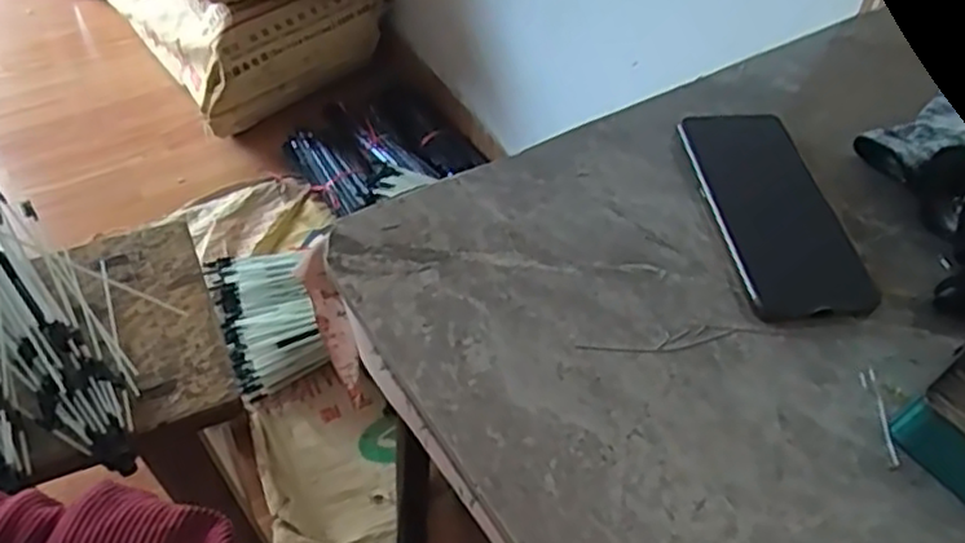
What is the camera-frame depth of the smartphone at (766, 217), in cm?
48.8
